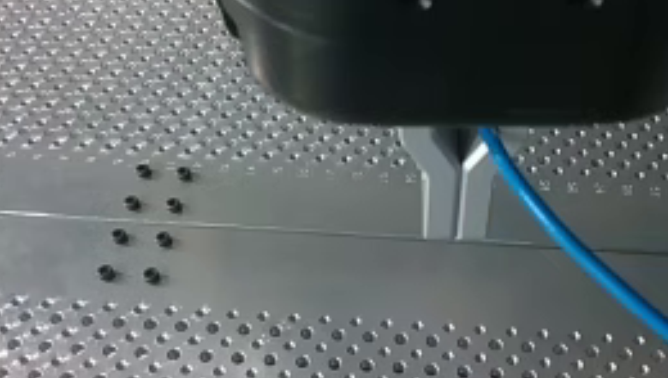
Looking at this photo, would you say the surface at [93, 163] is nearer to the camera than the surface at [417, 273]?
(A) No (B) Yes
(A)
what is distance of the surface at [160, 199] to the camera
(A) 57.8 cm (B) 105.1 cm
(A)
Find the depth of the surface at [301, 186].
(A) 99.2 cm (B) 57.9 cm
(B)
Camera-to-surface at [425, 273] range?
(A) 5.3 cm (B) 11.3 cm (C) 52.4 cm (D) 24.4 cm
(C)
